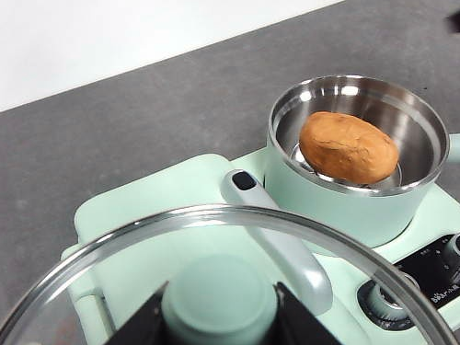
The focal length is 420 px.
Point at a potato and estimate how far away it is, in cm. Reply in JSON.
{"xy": [343, 147], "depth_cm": 37.5}
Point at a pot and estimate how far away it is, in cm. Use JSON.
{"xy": [373, 212], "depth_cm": 34.7}
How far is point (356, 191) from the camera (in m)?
0.331
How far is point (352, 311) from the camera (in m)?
0.347
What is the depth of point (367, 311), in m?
0.345
